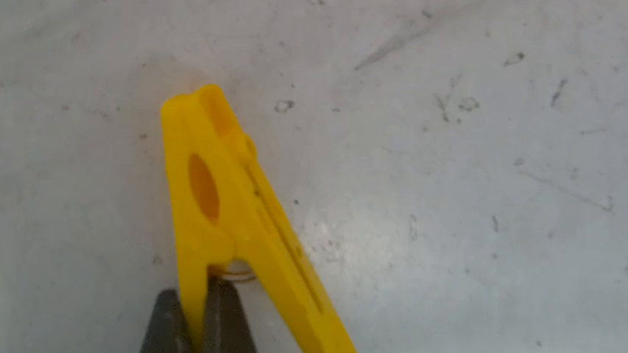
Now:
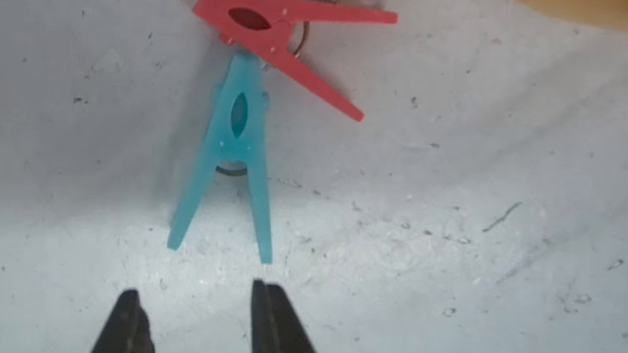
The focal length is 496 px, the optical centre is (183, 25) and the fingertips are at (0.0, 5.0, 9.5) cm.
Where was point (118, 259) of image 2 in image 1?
out of view
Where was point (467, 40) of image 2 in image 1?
out of view
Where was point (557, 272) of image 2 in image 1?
[438, 62]
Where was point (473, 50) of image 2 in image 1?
out of view
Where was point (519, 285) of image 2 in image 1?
[385, 76]
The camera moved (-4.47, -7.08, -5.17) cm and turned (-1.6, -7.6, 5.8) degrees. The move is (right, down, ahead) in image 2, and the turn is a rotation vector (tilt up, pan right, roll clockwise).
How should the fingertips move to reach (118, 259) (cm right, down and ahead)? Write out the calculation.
Same point in image 1: out of view, so can't triangulate
Depth ≈ 14.8 cm
Right of the camera ≈ -2.0 cm
Down from the camera ≈ 6.6 cm
Offset = (right, down, depth) − fingertips = (-2.0, 6.6, 14.8) − (0.0, 5.0, 9.5) = (-2.0, 1.6, 5.3) cm
Between the fingers? no
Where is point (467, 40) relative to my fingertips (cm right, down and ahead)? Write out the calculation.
Same point in image 1: out of view, so can't triangulate
Depth ≈ 14.4 cm
Right of the camera = (x − centre x) × depth / focal length = (467 − 183) × 14.4 / 496 = 8.2 cm
Down from the camera = (y − centre y) × depth / focal length = (40 − 25) × 14.4 / 496 = 0.4 cm
Offset = (right, down, depth) − fingertips = (8.2, 0.4, 14.4) − (0.0, 5.0, 9.5) = (8.2, -4.6, 4.9) cm
Between the fingers? no
